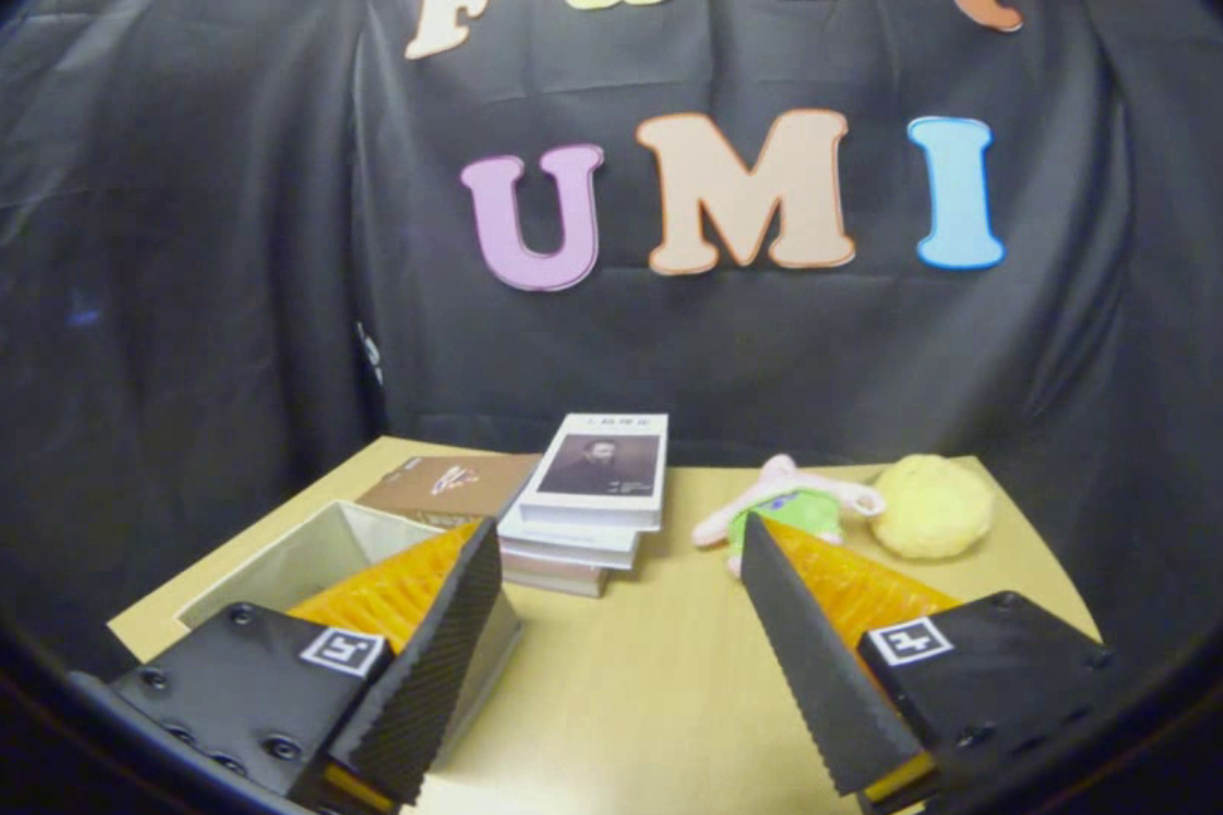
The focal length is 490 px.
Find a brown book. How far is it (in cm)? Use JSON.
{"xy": [438, 489], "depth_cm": 62.8}
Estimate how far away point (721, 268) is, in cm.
86.2
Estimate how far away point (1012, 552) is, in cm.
43.4
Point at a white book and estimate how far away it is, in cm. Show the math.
Pixel: (604, 464)
Opposite edges: (536, 470), (665, 472)
Apparent size = √((665 − 536)² + (472 − 470)²) = 129 px
Real size ≈ 16.5 cm
Depth = focal length × real size / apparent size = 490 × 16.5 / 129 = 62.7 cm
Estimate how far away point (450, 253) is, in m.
1.014
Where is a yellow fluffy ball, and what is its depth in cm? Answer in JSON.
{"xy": [936, 516], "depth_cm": 46.4}
